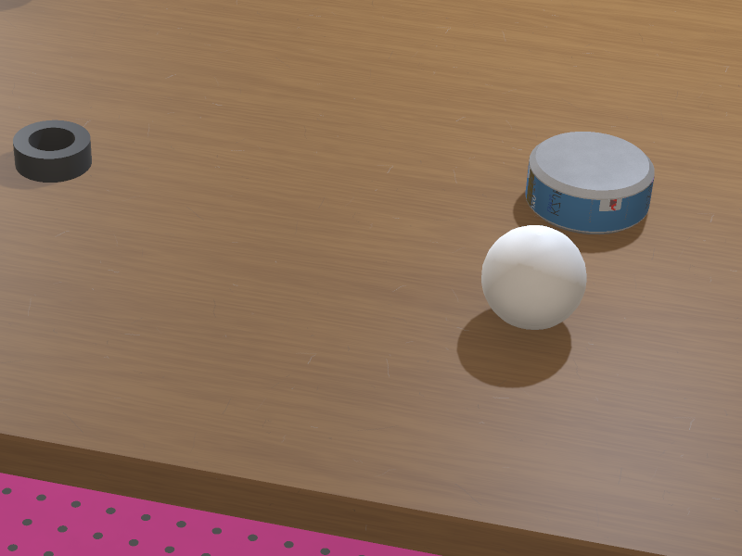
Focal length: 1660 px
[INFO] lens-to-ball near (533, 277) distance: 98 cm.
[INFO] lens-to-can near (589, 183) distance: 110 cm.
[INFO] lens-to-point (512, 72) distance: 130 cm.
